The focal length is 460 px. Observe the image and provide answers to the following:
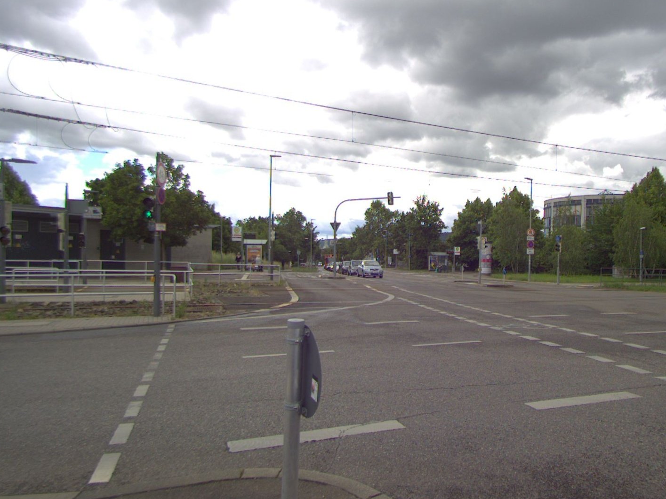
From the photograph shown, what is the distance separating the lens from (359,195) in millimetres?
34865

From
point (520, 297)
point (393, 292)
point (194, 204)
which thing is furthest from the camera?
point (194, 204)

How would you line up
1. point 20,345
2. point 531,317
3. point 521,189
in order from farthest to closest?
1. point 521,189
2. point 531,317
3. point 20,345

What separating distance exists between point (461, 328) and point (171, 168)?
25522 millimetres

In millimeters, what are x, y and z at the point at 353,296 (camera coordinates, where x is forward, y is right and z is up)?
(17921, 807, -1732)

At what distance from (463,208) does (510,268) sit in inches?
938

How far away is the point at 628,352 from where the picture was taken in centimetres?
738

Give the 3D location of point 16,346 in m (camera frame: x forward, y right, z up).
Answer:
(8.11, -5.09, -1.52)

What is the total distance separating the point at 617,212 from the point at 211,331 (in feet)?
183

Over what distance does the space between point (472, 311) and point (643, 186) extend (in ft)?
172

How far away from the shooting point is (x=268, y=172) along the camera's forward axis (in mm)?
32688

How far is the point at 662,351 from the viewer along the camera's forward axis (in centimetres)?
738

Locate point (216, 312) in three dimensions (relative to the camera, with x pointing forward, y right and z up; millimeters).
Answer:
(12678, -3057, -1601)

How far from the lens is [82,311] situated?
1257 cm

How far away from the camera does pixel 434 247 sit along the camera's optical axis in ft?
226

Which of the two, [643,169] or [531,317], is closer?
[531,317]

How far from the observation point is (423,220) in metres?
68.5

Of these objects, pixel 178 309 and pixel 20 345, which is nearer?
pixel 20 345

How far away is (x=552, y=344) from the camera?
315 inches

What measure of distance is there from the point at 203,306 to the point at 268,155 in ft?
65.9

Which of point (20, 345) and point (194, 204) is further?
point (194, 204)

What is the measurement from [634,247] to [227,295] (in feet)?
135

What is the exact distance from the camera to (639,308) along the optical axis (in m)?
14.8
